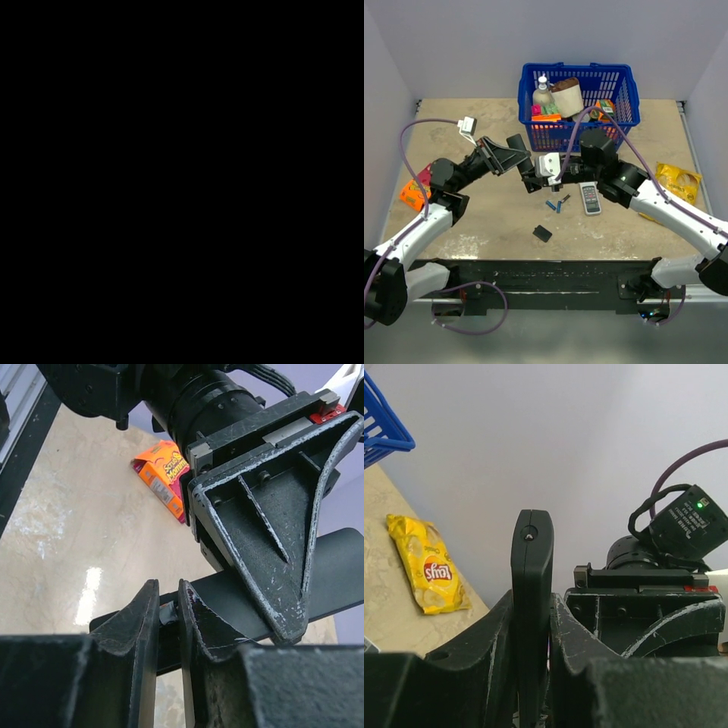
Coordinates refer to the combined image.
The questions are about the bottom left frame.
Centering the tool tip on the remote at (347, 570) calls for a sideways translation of 0.086 metres to the right.
